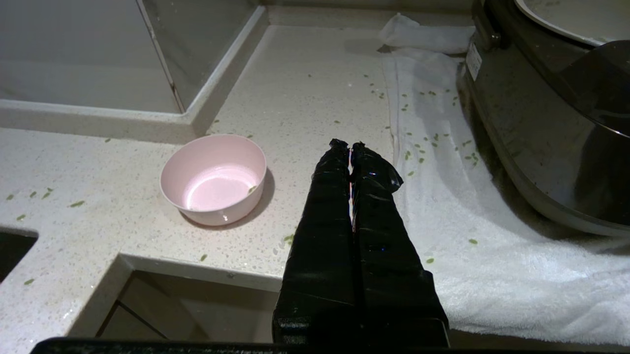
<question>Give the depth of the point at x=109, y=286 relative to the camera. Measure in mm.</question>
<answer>355</answer>
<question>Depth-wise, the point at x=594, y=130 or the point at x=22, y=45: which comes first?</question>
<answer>point at x=594, y=130</answer>
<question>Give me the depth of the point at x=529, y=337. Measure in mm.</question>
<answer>313</answer>
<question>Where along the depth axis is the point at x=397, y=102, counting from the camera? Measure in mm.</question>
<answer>526</answer>
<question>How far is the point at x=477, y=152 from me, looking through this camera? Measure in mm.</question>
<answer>447</answer>
